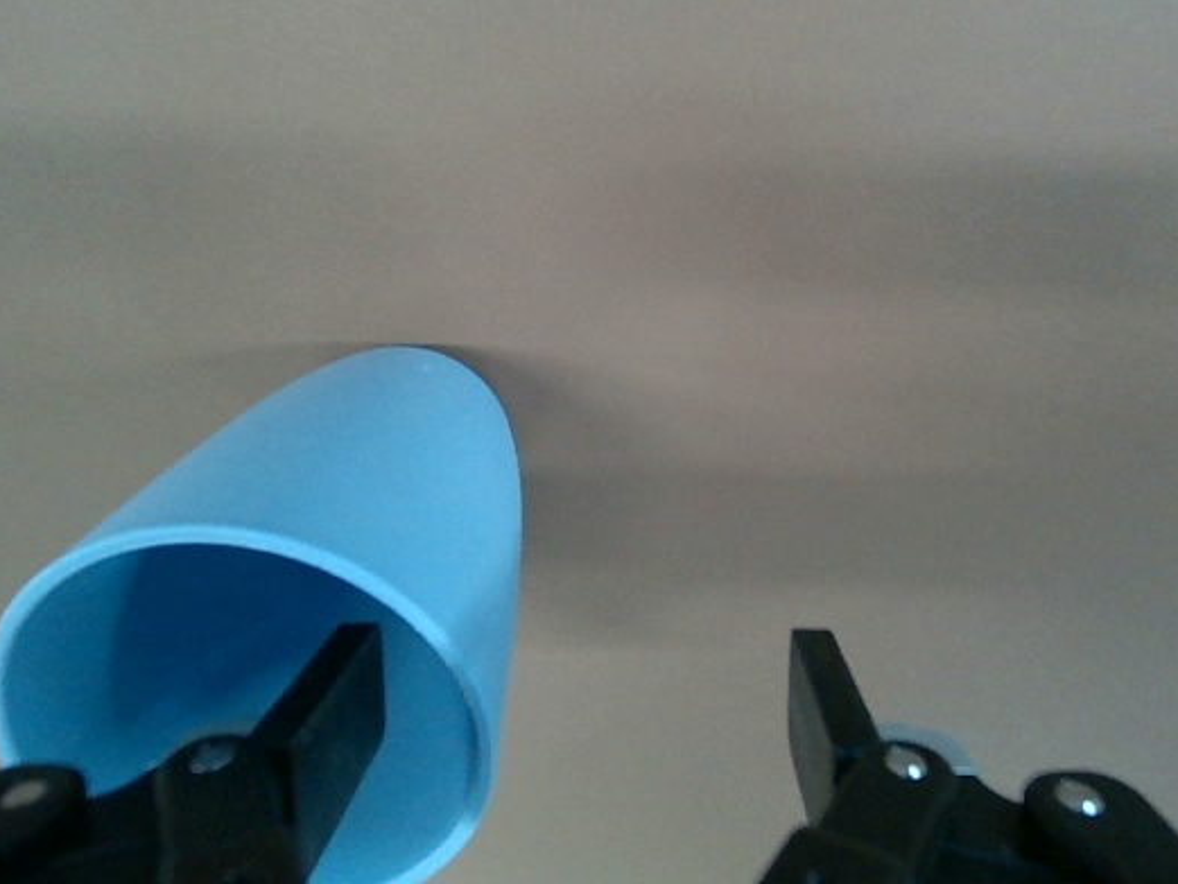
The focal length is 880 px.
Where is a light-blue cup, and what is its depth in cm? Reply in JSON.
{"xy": [356, 498], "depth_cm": 14.1}
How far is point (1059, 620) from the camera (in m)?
0.25
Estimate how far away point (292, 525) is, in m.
0.13
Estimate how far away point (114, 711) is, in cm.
15.5
